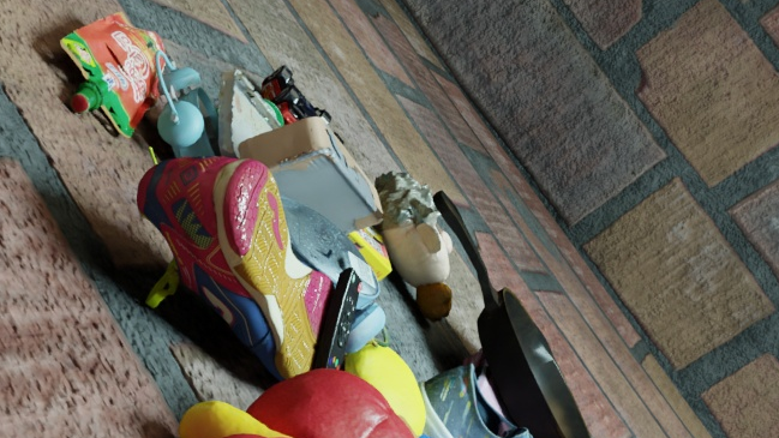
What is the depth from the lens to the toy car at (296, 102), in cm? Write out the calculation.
Edges: (278, 67), (329, 124)
True span parallel to the image plane ≈ 8.1 cm
Apparent span = √((329 - 278)² + (124 - 67)²) = 76 px
Focal length ≈ 1100 px
Depth = focal length · true span / apparent span = 1100 · 8.1 / 76 = 117.2 cm
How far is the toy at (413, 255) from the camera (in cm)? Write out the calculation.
Edges: (389, 172), (445, 318)
True span parallel to the image plane ≈ 17.3 cm
Apparent span = √((445 - 389)² + (318 - 172)²) = 156 px
Depth = focal length · true span / apparent span = 1100 · 17.3 / 156 = 122.0 cm
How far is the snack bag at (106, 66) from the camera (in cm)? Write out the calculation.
Edges: (122, 12), (122, 135)
True span parallel to the image plane ≈ 9.5 cm
Apparent span = 135 - 12 = 123 px
Depth = focal length · true span / apparent span = 1100 · 9.5 / 123 = 85.0 cm
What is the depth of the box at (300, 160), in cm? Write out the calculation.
Edges: (219, 108), (379, 200)
True span parallel to the image plane ≈ 15.8 cm
Apparent span = √((379 - 219)² + (200 - 108)²) = 185 px
Depth = focal length · true span / apparent span = 1100 · 15.8 / 185 = 93.9 cm
